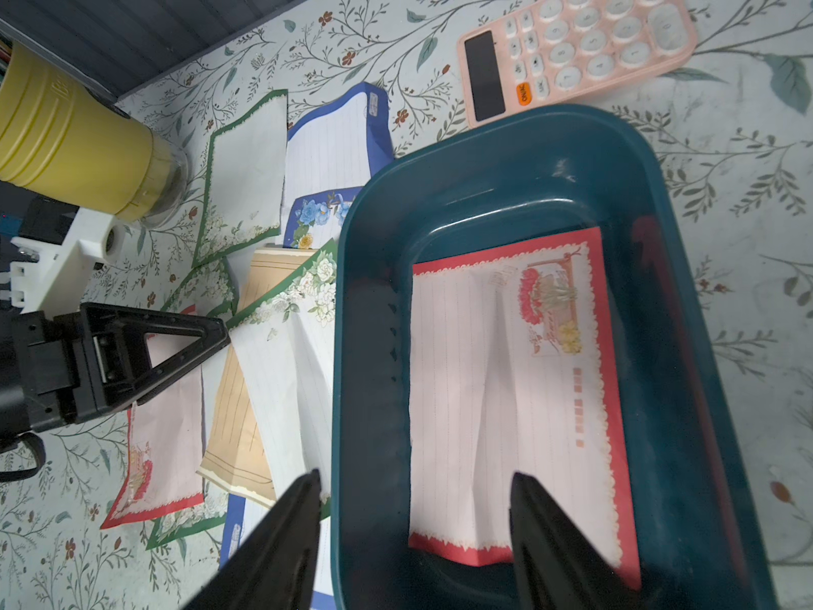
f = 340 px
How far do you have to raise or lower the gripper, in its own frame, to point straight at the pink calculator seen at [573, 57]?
Estimate: 12.1cm up.
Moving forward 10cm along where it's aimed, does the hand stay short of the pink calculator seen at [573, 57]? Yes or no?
yes
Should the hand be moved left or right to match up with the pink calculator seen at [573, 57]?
Right for the pink calculator seen at [573, 57].
